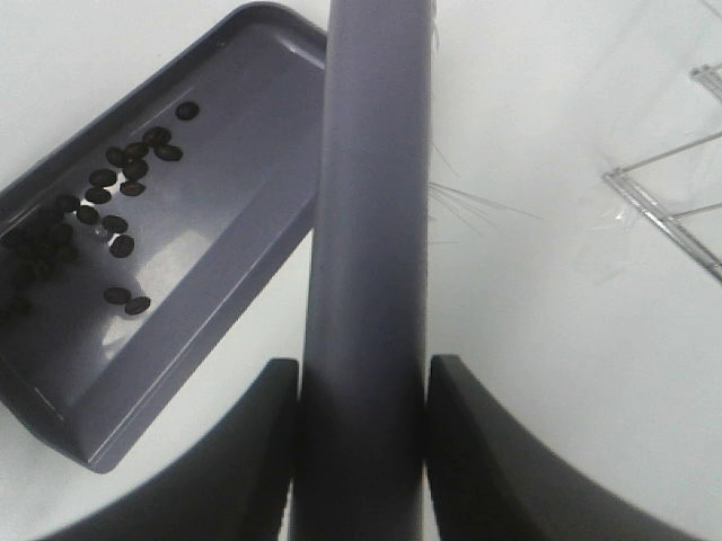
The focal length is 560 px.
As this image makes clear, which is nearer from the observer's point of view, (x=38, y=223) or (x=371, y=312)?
(x=371, y=312)

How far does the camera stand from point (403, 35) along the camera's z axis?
0.417 feet

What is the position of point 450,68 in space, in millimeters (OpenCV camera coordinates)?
(44, -91, 283)

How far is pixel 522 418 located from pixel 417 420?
192 mm

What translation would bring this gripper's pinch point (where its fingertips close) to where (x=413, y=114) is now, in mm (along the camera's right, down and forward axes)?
(11, -61, 3)

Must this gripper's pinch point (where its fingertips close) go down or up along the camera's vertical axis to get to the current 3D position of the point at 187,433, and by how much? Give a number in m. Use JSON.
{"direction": "down", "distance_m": 0.051}

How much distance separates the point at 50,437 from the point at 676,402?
11.80 inches

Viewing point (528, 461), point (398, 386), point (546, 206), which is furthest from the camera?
point (546, 206)

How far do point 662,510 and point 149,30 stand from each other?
0.340m

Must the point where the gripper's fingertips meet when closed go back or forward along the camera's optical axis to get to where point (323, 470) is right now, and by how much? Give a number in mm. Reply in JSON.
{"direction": "back", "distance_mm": 20}

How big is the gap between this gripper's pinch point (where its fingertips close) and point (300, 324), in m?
0.147

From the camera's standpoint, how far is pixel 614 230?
0.293 metres

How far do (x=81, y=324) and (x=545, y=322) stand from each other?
0.218m

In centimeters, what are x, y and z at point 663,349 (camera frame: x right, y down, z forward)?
(15.6, 5.1, 29.4)

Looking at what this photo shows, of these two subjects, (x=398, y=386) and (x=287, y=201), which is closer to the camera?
(x=398, y=386)

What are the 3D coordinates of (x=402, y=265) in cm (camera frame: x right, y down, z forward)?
(0.8, 0.3, 11.3)

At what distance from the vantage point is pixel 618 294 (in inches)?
11.49

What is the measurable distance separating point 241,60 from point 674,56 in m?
0.226

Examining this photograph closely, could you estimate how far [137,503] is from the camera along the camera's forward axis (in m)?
0.067

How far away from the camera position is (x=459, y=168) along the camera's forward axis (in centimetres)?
28.1

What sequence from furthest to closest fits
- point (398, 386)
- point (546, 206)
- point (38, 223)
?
point (546, 206), point (38, 223), point (398, 386)

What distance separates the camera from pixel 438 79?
0.281 metres

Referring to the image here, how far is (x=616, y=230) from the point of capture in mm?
294

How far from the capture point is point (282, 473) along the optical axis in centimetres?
9.5

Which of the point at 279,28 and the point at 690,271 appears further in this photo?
the point at 690,271

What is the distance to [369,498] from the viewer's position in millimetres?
98

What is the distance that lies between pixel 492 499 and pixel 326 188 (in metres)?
0.070
